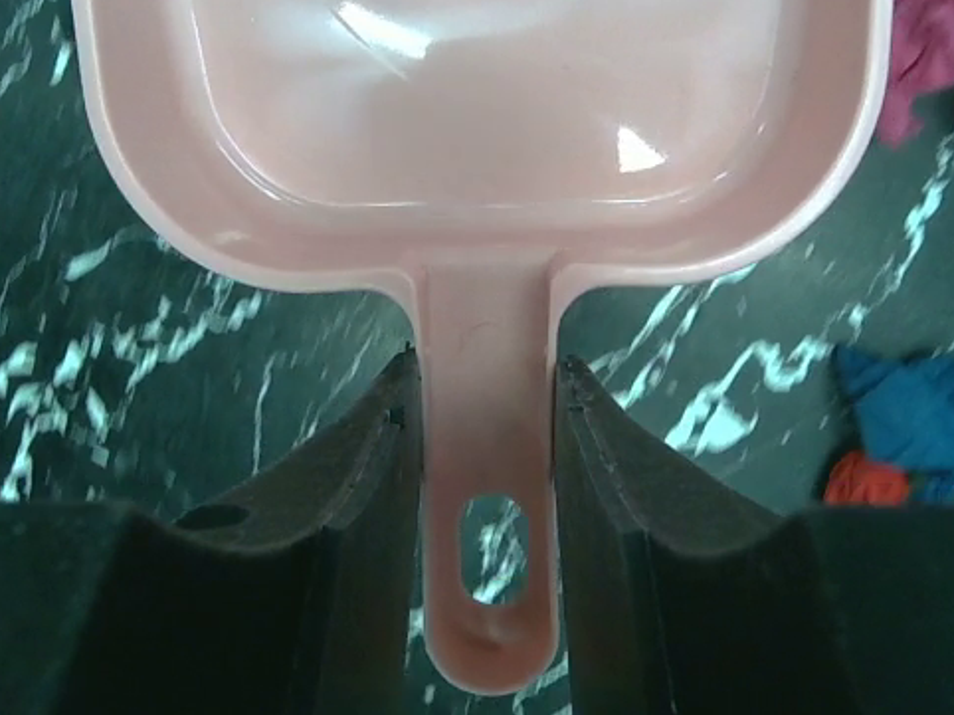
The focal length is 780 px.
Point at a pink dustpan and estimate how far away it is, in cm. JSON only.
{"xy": [472, 54], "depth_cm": 15.1}
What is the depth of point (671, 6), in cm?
14.5
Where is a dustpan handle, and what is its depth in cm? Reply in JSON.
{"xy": [481, 313], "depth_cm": 13.5}
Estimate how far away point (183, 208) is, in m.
0.138
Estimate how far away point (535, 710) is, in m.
0.291
